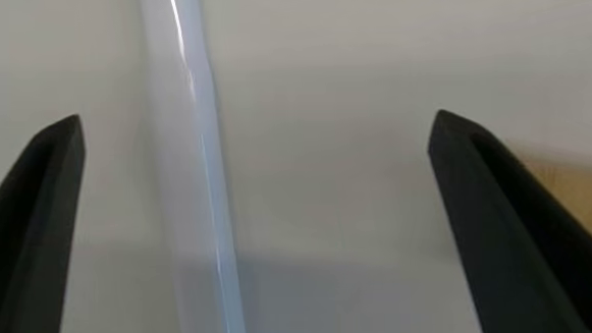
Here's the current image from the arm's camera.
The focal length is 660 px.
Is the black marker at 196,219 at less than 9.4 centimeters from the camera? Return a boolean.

False

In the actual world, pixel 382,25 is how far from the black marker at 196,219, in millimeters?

The distance is about 71 millimeters.

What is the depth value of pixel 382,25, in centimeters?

Looks like 16.9 centimeters.

